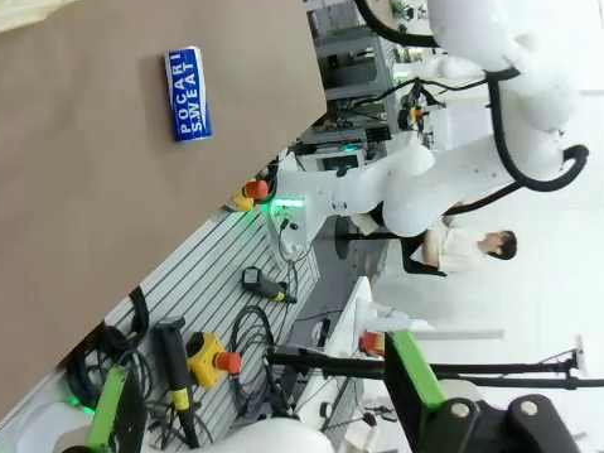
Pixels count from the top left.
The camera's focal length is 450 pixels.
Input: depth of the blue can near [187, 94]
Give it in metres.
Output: 0.616 metres
